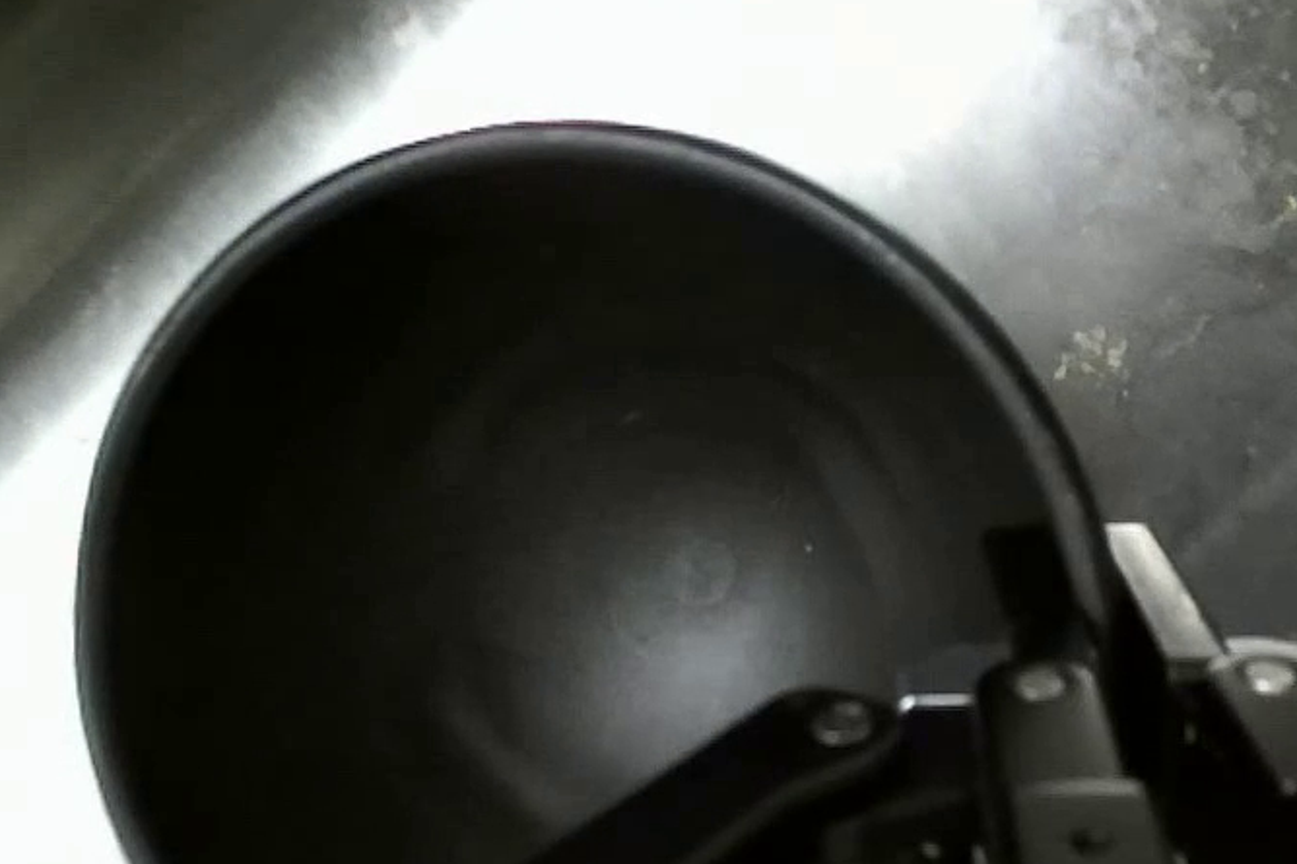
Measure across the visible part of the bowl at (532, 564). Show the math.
Actual size ≈ 11.6 cm
Edge pixels: (84, 714), (953, 281)
Size in the image = √((953 - 84)² + (714 - 281)²) = 971 px
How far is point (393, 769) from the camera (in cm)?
19.7
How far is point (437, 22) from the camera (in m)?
0.214
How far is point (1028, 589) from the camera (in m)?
0.152
